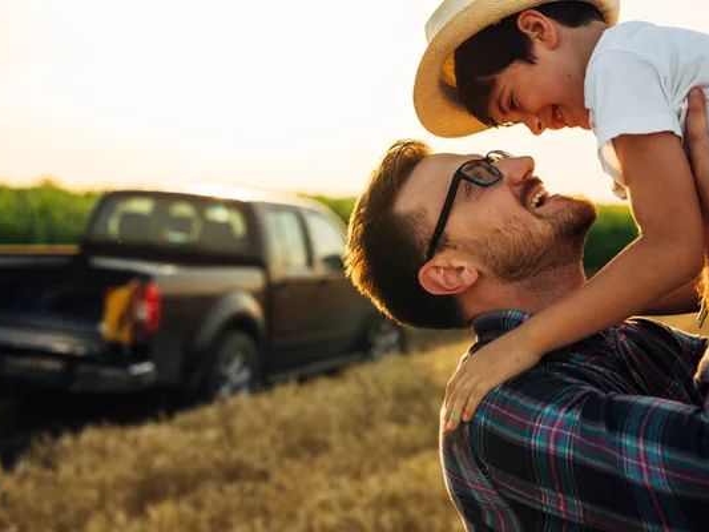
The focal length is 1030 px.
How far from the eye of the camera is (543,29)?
112 inches

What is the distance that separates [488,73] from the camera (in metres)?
2.91

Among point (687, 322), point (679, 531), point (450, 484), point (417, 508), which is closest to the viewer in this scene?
point (679, 531)

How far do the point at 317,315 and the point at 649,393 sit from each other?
7659 mm

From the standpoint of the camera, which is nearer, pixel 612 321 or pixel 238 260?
pixel 612 321

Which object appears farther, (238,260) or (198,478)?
(238,260)

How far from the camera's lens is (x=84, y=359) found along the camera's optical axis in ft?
24.4

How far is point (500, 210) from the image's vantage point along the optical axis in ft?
8.10

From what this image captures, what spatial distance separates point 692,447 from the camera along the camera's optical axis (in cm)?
170

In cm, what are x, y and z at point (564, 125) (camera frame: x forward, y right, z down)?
(295, 60, -40)

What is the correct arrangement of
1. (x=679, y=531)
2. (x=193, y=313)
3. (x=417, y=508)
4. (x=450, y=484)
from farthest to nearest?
(x=193, y=313) > (x=417, y=508) > (x=450, y=484) > (x=679, y=531)

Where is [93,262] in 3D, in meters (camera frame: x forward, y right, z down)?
(8.25, -2.08, -0.03)

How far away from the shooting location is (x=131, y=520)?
498 centimetres

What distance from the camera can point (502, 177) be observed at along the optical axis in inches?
98.9

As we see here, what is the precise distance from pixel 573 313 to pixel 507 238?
0.32 metres

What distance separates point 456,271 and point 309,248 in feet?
24.0

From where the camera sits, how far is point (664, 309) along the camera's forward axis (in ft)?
8.69

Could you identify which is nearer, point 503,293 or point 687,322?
point 503,293

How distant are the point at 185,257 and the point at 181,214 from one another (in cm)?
39

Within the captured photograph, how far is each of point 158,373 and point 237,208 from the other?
6.89ft

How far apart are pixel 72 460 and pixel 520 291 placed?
4226 millimetres

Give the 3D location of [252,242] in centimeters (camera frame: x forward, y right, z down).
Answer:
(898, -89, -20)

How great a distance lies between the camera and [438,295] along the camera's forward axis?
2.58 metres
